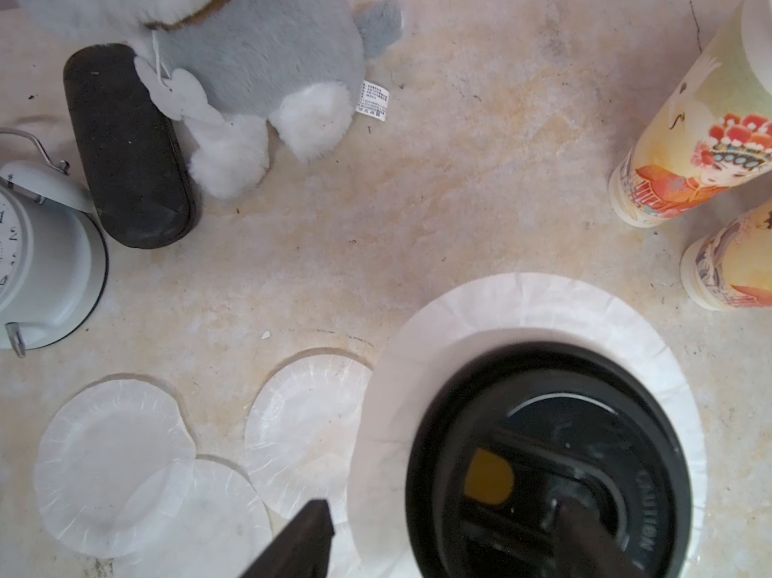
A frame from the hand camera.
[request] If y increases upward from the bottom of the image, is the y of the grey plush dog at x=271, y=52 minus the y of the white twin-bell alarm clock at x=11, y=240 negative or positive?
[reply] positive
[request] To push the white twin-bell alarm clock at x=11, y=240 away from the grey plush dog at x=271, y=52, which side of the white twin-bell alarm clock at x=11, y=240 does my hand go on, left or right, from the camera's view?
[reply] right
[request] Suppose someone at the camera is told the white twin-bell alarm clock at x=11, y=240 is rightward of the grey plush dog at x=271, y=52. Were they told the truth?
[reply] no
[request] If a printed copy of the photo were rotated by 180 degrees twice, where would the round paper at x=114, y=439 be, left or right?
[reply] left
